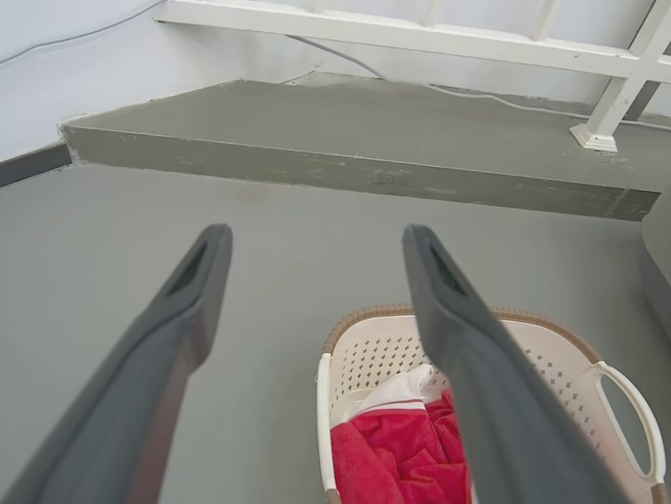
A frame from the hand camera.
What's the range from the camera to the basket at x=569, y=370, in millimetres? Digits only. 478
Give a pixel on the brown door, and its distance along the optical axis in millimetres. not visible
